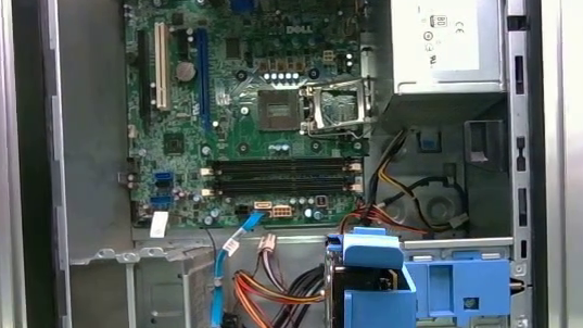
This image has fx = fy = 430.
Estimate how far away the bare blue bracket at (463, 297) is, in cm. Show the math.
Real size ≈ 4.6 cm
Edge pixels: (461, 258), (465, 325)
Size in the image = √((465 − 461)² + (325 − 258)²) = 67 px
Depth = focal length × real size ÷ size in the image = 430 × 4.6 ÷ 67 = 29.5 cm
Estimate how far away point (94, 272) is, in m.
0.357
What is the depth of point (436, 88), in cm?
30.5
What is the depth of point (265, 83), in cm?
44.3
